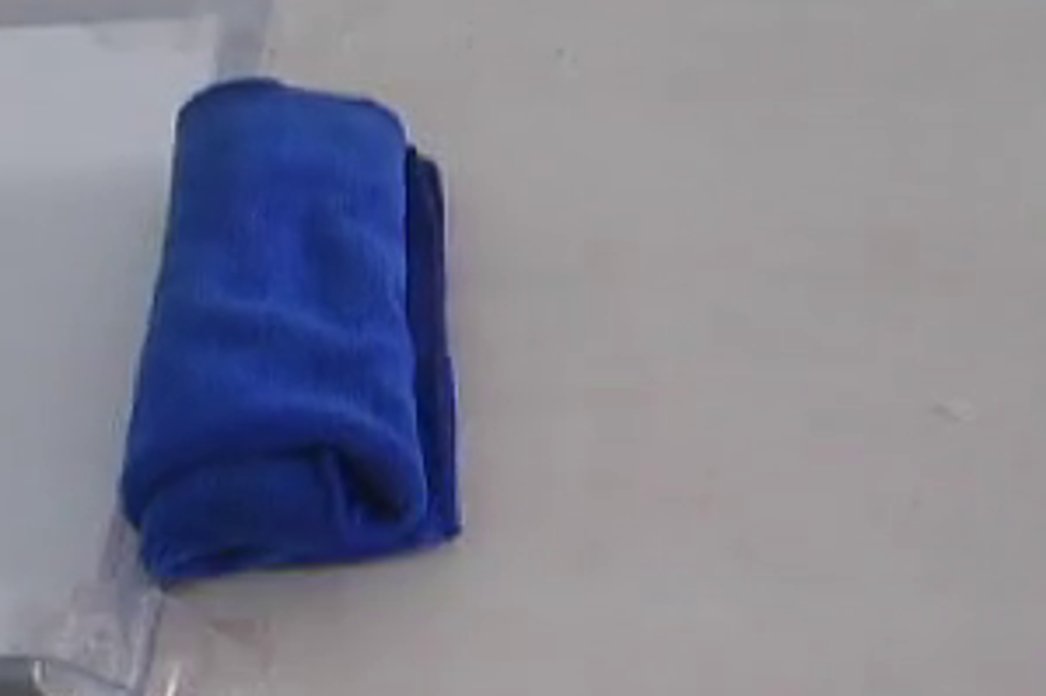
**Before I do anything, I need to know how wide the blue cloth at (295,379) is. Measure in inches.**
About 3.1in

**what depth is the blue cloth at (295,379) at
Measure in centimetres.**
About 40.2cm

